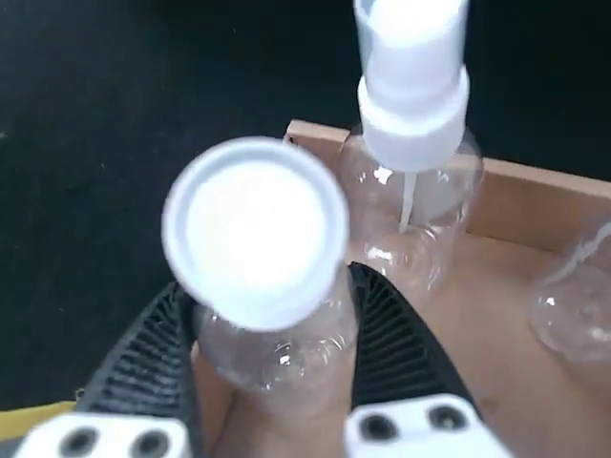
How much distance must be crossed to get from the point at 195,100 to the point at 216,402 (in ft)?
0.555

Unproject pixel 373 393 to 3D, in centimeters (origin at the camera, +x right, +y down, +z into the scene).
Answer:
(1.5, 3.4, 8.8)

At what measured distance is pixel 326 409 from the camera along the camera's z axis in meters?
0.179

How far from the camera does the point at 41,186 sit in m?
0.252

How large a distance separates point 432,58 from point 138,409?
88 millimetres

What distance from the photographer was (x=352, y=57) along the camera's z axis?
24.7 cm

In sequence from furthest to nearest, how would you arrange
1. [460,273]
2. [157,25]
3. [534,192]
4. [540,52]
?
1. [157,25]
2. [540,52]
3. [460,273]
4. [534,192]

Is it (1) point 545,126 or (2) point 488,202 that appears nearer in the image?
(2) point 488,202

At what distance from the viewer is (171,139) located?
0.248 metres

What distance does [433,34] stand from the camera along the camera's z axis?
0.263 feet

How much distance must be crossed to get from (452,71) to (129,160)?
0.203m

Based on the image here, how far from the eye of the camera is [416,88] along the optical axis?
0.090 metres

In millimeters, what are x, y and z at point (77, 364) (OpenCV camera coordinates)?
(-104, 65, 204)

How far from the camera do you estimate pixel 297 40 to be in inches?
10.23

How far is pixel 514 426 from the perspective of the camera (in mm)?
164

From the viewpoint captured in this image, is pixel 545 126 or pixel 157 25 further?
pixel 157 25

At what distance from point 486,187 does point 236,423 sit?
0.140 metres

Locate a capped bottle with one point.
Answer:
[255,230]
